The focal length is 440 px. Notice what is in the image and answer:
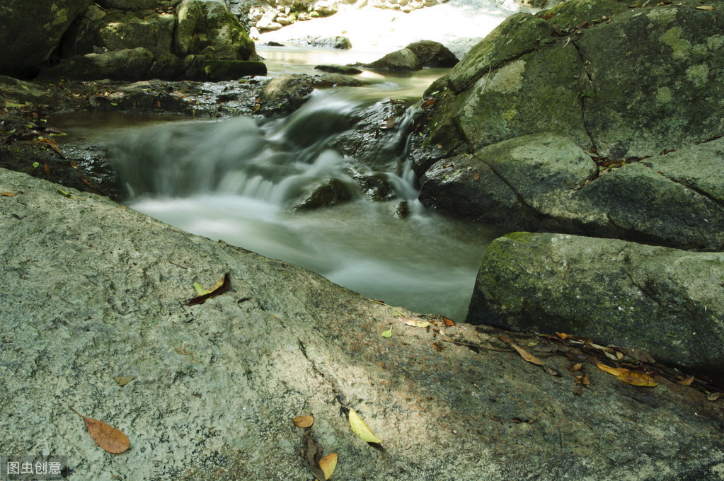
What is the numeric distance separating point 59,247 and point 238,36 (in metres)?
8.91

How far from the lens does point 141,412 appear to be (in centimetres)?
155

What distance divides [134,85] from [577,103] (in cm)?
709

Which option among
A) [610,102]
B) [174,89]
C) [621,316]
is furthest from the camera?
[174,89]

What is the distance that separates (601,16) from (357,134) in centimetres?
343

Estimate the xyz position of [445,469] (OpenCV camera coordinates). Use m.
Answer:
(0.32, 0.88, 1.67)

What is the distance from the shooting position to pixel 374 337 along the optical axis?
2439mm

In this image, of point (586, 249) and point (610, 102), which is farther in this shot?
point (610, 102)

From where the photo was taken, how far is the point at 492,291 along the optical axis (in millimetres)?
2947

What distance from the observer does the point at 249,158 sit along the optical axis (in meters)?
6.45

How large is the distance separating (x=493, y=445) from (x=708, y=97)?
4.61m

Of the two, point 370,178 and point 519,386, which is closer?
point 519,386

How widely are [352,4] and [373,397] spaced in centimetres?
2781

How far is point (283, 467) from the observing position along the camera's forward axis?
1.54 m

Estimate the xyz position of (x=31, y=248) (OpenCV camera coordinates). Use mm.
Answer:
(-1635, 40, 2152)

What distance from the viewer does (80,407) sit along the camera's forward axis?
4.91 feet

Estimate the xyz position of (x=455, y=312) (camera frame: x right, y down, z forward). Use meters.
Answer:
(0.77, 0.59, 3.59)

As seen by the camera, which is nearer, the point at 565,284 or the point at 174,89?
the point at 565,284

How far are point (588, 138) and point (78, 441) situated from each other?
5246 millimetres

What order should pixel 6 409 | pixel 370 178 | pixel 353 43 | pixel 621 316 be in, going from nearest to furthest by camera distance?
pixel 6 409, pixel 621 316, pixel 370 178, pixel 353 43

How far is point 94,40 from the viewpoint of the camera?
305 inches

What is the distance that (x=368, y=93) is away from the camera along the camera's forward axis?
8164mm

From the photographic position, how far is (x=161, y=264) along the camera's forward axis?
90.9 inches
